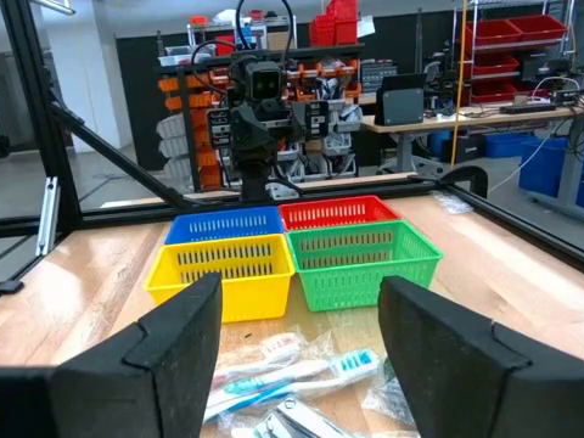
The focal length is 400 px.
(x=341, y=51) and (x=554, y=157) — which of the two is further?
(x=554, y=157)

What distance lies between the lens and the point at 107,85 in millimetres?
3714

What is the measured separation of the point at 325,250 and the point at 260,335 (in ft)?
0.530

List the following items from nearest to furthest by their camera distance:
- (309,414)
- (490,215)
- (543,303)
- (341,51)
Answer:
(309,414) < (543,303) < (490,215) < (341,51)

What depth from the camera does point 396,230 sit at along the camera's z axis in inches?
19.92

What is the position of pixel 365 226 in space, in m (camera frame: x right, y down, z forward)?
(0.092, 0.010, 0.506)

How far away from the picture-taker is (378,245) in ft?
1.691

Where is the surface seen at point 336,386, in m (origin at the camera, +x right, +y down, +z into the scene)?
(0.033, 0.126, 0.297)

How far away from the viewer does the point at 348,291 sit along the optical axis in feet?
1.376

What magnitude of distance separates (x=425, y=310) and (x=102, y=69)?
4.291m

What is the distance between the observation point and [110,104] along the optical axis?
3772mm

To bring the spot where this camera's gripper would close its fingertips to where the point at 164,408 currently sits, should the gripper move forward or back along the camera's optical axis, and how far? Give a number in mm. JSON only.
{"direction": "back", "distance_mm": 49}

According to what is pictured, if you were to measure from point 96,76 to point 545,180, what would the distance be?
3.941 metres

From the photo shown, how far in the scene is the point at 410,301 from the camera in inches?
3.47

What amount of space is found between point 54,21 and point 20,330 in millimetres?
4172

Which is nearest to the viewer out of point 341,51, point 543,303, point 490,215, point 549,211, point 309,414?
point 309,414

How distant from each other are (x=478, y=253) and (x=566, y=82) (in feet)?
8.365

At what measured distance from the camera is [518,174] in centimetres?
320.1

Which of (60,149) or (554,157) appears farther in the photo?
(554,157)

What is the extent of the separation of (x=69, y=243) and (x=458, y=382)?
643 mm

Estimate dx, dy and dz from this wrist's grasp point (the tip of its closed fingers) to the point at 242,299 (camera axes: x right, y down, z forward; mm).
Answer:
(-53, 65, 294)

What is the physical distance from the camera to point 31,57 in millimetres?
619

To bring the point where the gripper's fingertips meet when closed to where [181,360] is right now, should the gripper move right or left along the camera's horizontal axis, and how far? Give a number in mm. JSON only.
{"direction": "left", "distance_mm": 21}

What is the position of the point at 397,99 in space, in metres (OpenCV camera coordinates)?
(0.548, -0.629, 2.109)

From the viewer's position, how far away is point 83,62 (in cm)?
361.9

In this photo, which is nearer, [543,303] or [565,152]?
[543,303]

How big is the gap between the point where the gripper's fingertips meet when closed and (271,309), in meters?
0.317
